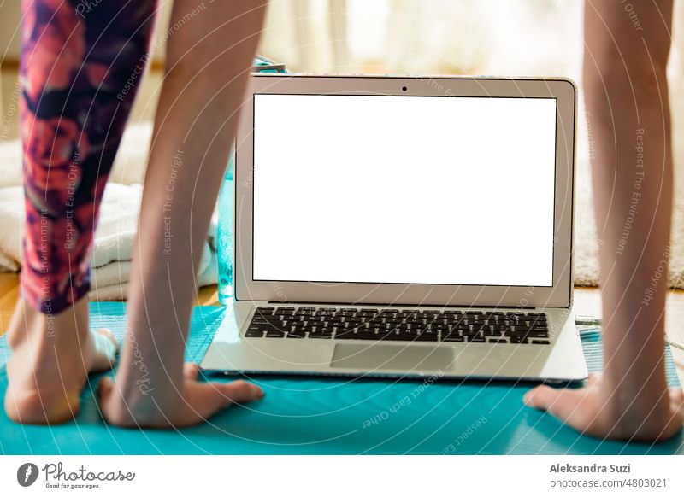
What's the range from the camera to the laptop trackpad seen at (392, 357)?
104.5 centimetres.

Let me check the distance from the blank white laptop screen seen at (403, 190) to the laptop seen at (403, 228).
3.7 centimetres.

The laptop keyboard seen at (398, 326): more than 76 centimetres from the lens or not?
Yep.

camera to the blank white laptop screen seen at (403, 190) distance pls
112.0 centimetres.

